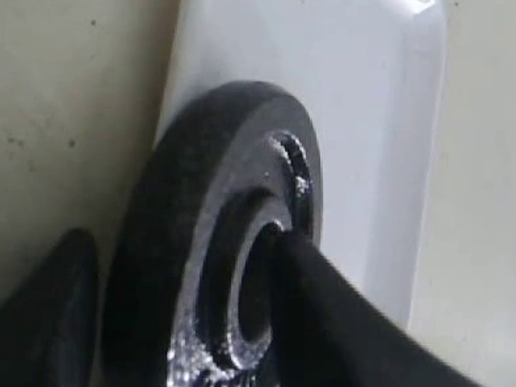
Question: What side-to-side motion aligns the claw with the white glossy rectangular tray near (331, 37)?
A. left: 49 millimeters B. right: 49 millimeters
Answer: B

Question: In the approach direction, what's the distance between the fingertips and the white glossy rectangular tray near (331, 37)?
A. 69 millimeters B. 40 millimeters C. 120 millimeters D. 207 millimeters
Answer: C

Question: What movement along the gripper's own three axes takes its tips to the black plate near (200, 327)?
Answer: right: 1 millimeter; down: 17 millimeters; forward: 6 millimeters

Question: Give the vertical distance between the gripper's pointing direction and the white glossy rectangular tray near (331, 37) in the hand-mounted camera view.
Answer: up: 14 millimeters

